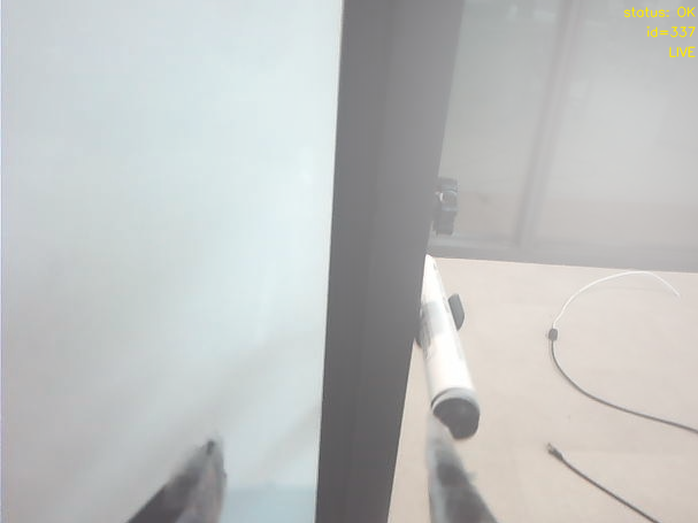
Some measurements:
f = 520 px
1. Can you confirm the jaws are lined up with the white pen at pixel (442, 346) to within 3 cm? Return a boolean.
false
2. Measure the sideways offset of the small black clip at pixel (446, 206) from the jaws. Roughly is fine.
right 3 cm
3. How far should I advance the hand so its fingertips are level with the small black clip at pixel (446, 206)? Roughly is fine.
11 cm
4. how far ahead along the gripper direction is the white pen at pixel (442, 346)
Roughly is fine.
8 cm
